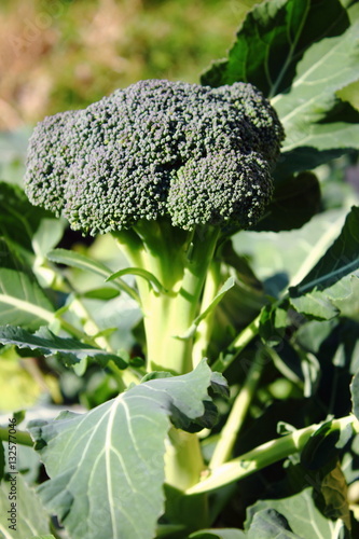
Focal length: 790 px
Prompt: Can you tell whether the broccoli floret located at (161, 188) is broader than 8 cm?
Response: Yes.

Prompt: Distance between the thick green stem located at (266, 456) and the broccoli floret located at (161, 188) please
Reply in plain English.
Response: Just about 15.6 cm.

